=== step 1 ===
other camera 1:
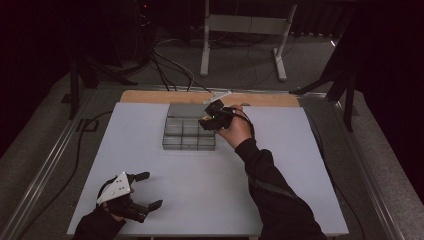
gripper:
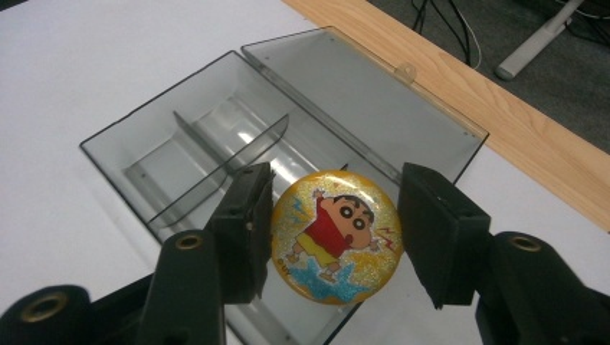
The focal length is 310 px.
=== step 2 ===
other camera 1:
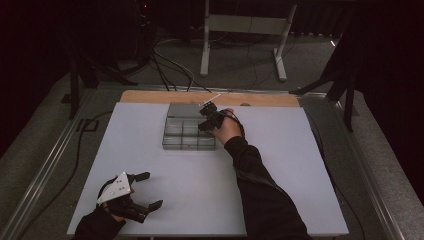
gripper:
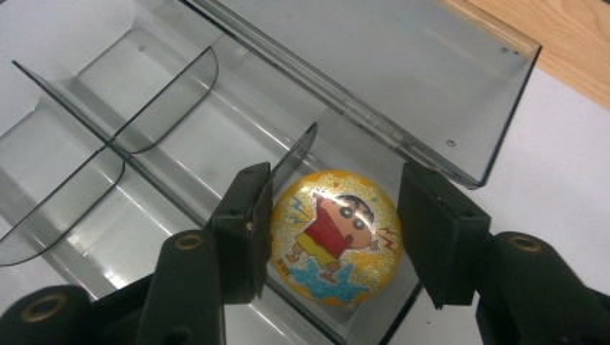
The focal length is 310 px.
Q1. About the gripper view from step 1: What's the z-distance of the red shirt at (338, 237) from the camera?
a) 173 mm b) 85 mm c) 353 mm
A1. b

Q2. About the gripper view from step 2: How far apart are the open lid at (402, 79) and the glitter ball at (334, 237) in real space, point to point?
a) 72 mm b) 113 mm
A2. b

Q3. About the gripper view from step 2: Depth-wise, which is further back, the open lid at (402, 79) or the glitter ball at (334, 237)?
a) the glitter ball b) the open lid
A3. b

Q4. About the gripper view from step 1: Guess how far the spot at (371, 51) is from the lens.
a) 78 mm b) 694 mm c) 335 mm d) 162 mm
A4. c

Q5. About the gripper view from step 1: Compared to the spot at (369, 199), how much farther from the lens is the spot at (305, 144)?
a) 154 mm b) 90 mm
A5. a

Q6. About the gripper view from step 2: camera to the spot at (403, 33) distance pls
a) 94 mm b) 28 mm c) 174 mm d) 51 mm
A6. c

